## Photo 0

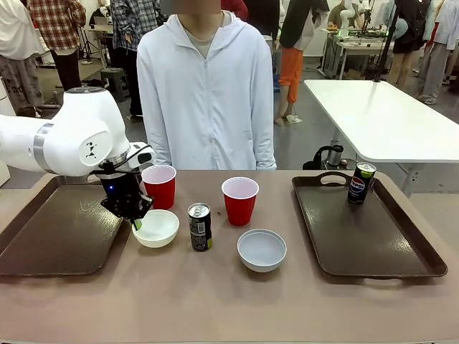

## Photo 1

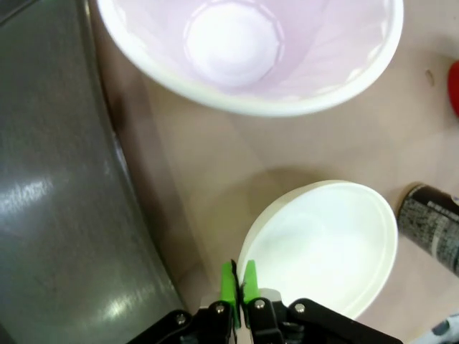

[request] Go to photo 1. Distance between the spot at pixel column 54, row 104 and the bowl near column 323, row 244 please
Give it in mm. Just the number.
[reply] 202
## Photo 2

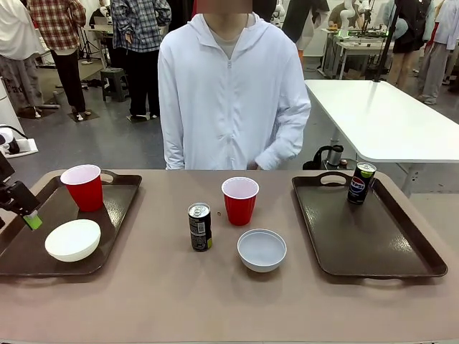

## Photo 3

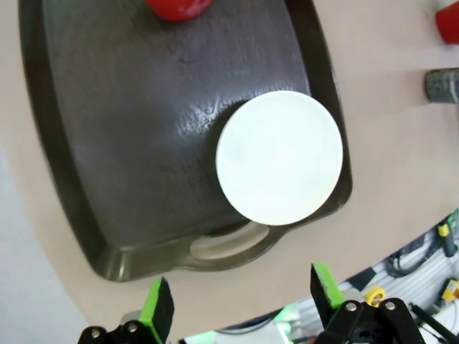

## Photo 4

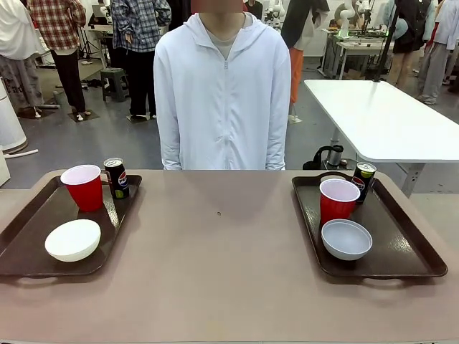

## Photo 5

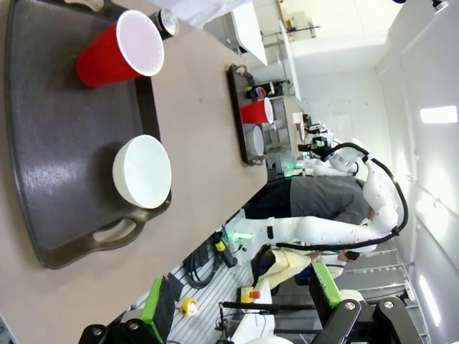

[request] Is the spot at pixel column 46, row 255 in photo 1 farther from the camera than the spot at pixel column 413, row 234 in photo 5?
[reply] Nope.
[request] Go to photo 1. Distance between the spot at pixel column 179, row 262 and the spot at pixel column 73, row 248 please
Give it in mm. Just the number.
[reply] 81
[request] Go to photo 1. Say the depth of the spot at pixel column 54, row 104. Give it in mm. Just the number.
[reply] 142
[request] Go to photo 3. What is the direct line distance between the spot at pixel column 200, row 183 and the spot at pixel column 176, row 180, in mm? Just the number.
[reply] 25
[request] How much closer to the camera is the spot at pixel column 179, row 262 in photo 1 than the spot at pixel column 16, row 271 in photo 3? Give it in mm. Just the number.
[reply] 33
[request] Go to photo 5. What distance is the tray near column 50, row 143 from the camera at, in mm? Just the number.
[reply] 280
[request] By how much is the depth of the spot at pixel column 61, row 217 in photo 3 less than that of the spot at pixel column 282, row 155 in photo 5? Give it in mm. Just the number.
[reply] 2695
